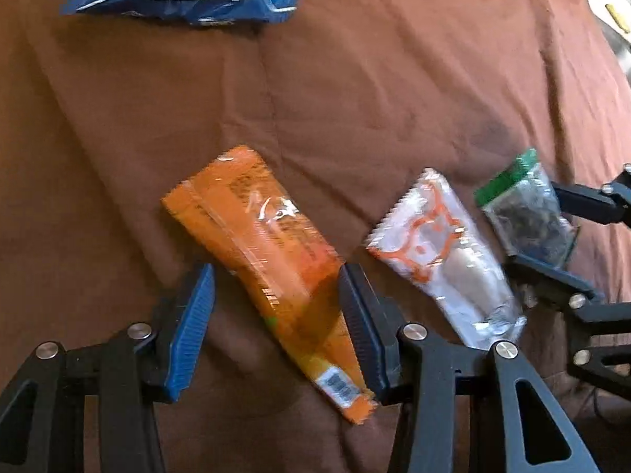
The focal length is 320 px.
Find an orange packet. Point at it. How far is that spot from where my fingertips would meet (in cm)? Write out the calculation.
Where the fingertips would meet: at (274, 273), depth ≈ 13.1 cm
Orange packet: at (279, 266), depth ≈ 11.6 cm
Ahead = object depth − fingertip depth = 11.6 − 13.1 = -1.5 cm
Right of the fingertips ≈ 0.2 cm
Down from the fingertips ≈ -0.7 cm
Total distance = √(ahead² + right² + down²) = √((-1.5)² + 0.2² + (-0.7)²) = 1.7 cm
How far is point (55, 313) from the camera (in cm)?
11.0
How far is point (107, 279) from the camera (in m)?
0.118
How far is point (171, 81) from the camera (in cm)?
14.5
